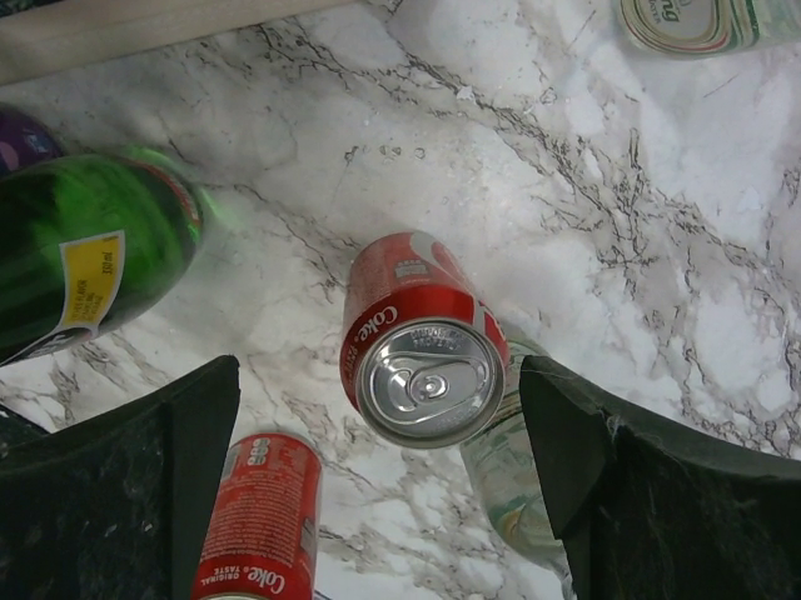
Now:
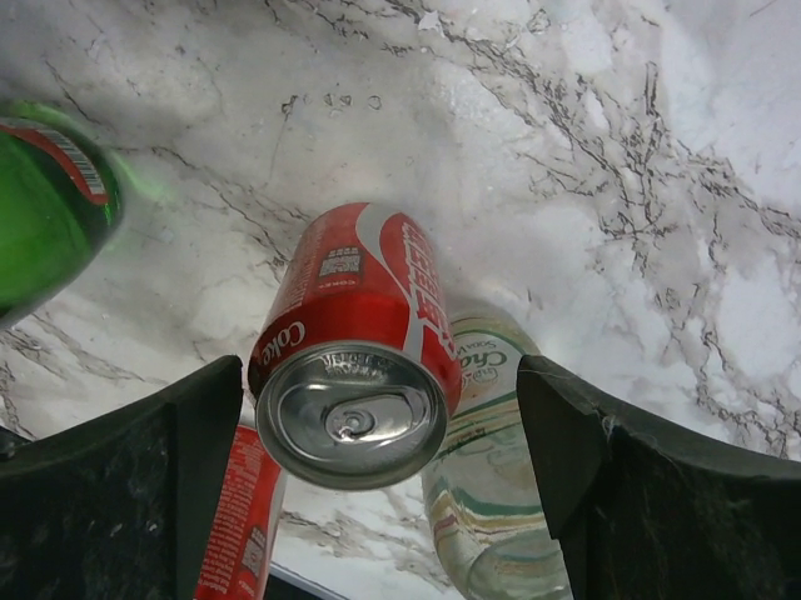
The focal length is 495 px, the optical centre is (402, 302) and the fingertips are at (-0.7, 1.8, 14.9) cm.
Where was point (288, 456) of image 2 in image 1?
[374, 418]
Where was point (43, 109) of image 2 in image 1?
[148, 152]
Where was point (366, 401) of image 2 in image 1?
[442, 368]
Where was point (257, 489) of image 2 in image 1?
[304, 486]
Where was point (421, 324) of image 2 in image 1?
[482, 310]
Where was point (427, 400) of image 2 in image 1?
[487, 369]
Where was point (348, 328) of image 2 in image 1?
[431, 309]
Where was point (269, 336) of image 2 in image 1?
[364, 319]
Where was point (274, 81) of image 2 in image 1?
[340, 135]
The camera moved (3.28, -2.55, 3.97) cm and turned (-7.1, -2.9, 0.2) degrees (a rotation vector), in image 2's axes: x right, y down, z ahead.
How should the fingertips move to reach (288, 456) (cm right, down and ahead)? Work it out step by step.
In image 1: (374, 418)
Lens distortion: small
Corrected for the turn = (374, 418) rotated by (7.1, 2.9, -0.2) degrees = (400, 355)
Disparity in x = 400 - 288 = 112 px
Pixels from centre = 400 - 402 = -2 px
Depth = (focal length · move right - pixels from centre · move ahead) / disparity = (495 · 3.28 - (-2) · 3.97) / 112 = (1623.6 - (-7.94)) / 112 = 1631.54 / 112 = 14.6 cm
Right of the camera = (x - centre x) · depth / focal length = (288 - 402) · 14.6 / 495 = -3.4 cm
Down from the camera = (y - centre y) · depth / focal length = (456 - 302) · 14.6 / 495 = 4.5 cm
Offset = (right, down, depth) - fingertips = (-3.4, 4.5, 14.6) - (-0.7, 1.8, 14.9) = (-2.7, 2.7, -0.3) cm
Between the fingers? maybe
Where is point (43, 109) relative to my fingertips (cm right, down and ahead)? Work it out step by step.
In image 1: (148, 152)
Lens distortion: small
Corrected for the turn = (148, 152) rotated by (7.1, 2.9, -0.2) degrees = (167, 88)
Disparity in x = 167 - 43 = 124 px
Pixels from centre = 167 - 402 = -235 px
Depth = (focal length · move right - pixels from centre · move ahead) / disparity = (495 · 3.28 - (-235) · 3.97) / 124 = (1623.6 - (-932.95)) / 124 = 2556.55 / 124 = 20.6 cm
Right of the camera ≈ -15.2 cm
Down from the camera ≈ -8.2 cm
Offset = (right, down, depth) - fingertips = (-15.2, -8.2, 20.6) - (-0.7, 1.8, 14.9) = (-14.5, -10.0, 5.7) cm
Between the fingers? no
